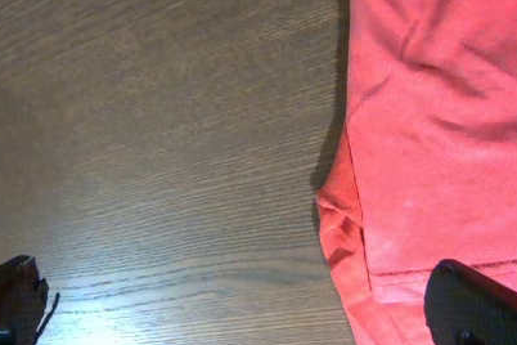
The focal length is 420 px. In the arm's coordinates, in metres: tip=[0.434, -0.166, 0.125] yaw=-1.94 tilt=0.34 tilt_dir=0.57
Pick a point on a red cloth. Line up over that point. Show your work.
Red cloth: pixel (490, 170)
Going straight down, the gripper lands at: (303, 137)
Gap right in the image ≈ 0.086 m
Gap up in the image ≈ -0.006 m
Image right, in the arm's axes = (cos(yaw), sin(yaw)) = (cos(-1.94), sin(-1.94)) = (-0.361, -0.933)
Image up, in the arm's axes = (-sin(yaw), cos(yaw)) = (0.933, -0.361)
Move = gap right × image right + gap up × image up = 0.086 × (-0.361, -0.933) + (-0.006) × (0.933, -0.361) = (-0.037, -0.078) m
New position = tip + move = (0.434, -0.166) + (-0.037, -0.078) = (0.397, -0.244) m
Distance to move = √((-0.037)² + (-0.078)²) = 0.086 m
Lined up already (within 0.02 m)? 0.086 ≥ 0.02, so no
